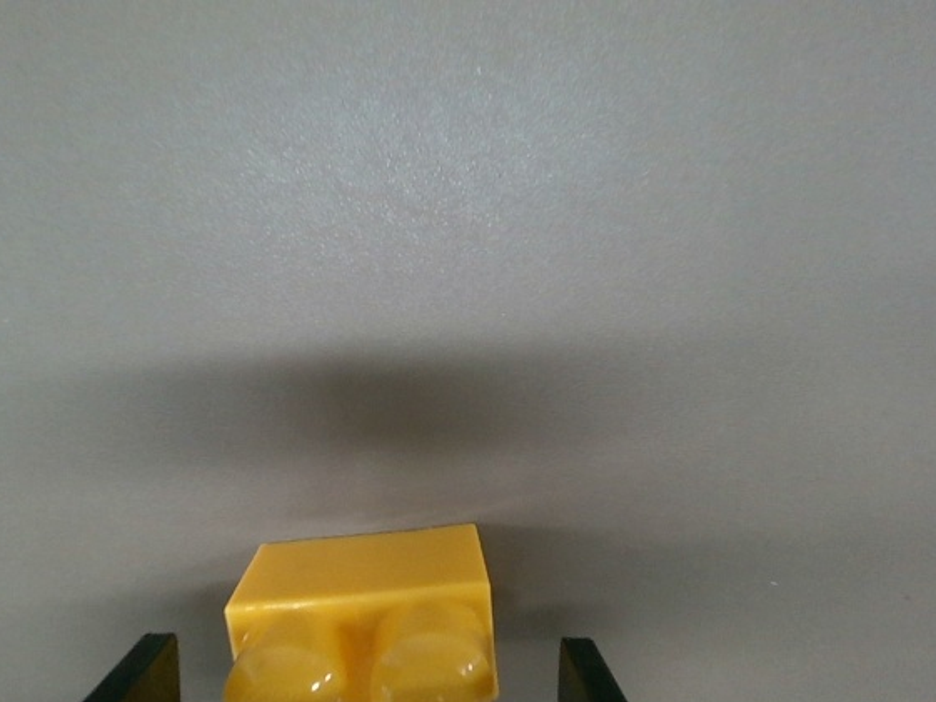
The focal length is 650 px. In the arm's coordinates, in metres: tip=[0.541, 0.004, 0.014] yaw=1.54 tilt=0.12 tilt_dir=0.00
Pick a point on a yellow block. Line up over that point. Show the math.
Yellow block: pixel (376, 621)
Where the gripper would land: (371, 651)
Gap right in the image ≈ 0.002 m
Gap up in the image ≈ 0.015 m
Image right, in the arm's axes = (cos(yaw), sin(yaw)) = (cos(1.54), sin(1.54)) = (0.031, 1.000)
Image up, in the arm's axes = (-sin(yaw), cos(yaw)) = (-1.000, 0.031)
Move = gap right · image right + gap up · image up = 0.002 · (0.031, 1.000) + 0.015 · (-1.000, 0.031) = (-0.015, 0.002) m
Target = tip + move = (0.541, 0.004) + (-0.015, 0.002) = (0.526, 0.006) m
Distance to move = √((-0.015)² + 0.002²) = 0.015 m
Lined up before the move (within 0.02 m)? 0.015 < 0.02, so yes
